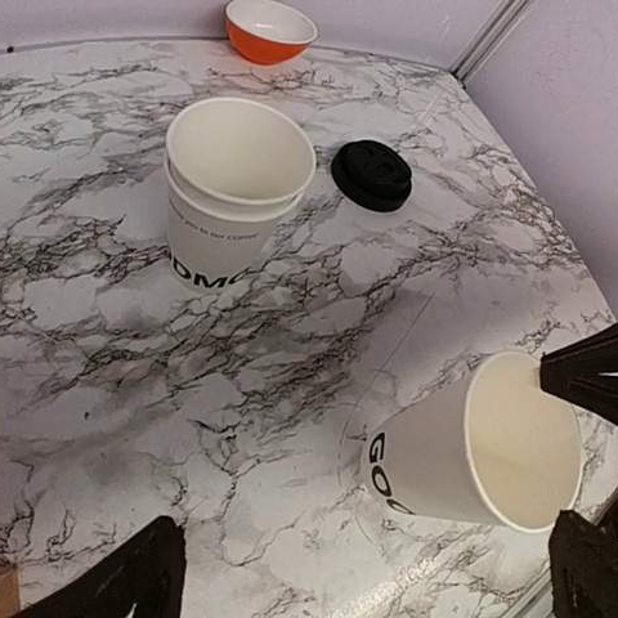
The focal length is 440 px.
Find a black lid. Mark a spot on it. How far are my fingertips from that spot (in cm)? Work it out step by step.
Where the fingertips would meet: pixel (366, 543), depth ≈ 9.3 cm
Black lid: pixel (370, 173), depth ≈ 42.1 cm
Ahead = object depth − fingertip depth = 42.1 − 9.3 = 32.8 cm
Right of the fingertips ≈ 0.7 cm
Down from the fingertips ≈ -19.8 cm
Straight-line distance = √(ahead² + right² + down²) = √(32.8² + 0.7² + (-19.8)²) = 38.3 cm
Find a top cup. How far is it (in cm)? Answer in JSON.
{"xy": [241, 155], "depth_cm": 26.0}
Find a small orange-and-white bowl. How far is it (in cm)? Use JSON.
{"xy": [267, 44], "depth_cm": 42.2}
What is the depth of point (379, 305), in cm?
38.5
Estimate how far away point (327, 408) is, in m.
0.319
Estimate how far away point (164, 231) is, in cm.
32.1
